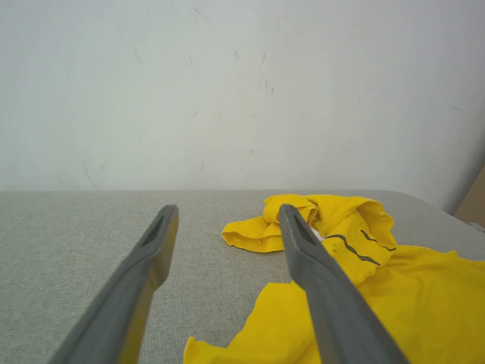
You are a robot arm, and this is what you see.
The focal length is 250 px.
What's the length of the vector from the spot at (408, 208) to the scuffed white wall seen at (167, 91)? Tell me briefly. approx 56.4cm
From the camera's viewpoint, is the spot at (295, 341) closer in than the scuffed white wall seen at (167, 91)? True or false? True
Distance of the spot at (189, 151) from the lens? Tell me briefly. About 58.2cm from the camera.
Estimate how far from the lens the spot at (212, 342) is. Tell me briefly. Roughly 20.6cm.
How far does the spot at (408, 208) lie from the point of view of this shot? Answer in a sentence. The depth is 53.0cm.
